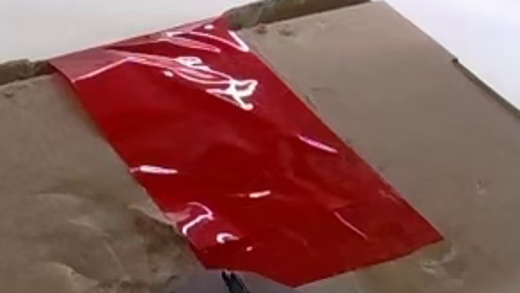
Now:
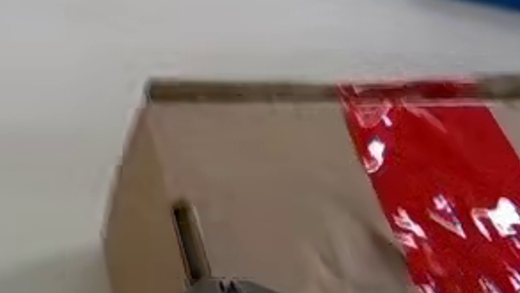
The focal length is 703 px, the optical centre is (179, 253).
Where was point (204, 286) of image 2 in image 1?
on the gripper
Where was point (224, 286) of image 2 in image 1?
on the gripper
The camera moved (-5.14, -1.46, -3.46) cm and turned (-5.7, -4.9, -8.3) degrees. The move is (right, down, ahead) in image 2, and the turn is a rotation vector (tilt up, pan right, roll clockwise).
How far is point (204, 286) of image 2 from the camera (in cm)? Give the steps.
Match in image 1: it moves with the camera, so can't triangulate
Depth ≈ 8.7 cm
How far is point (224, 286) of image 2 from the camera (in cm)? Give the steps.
Match in image 1: it moves with the camera, so can't triangulate
Depth ≈ 8.7 cm
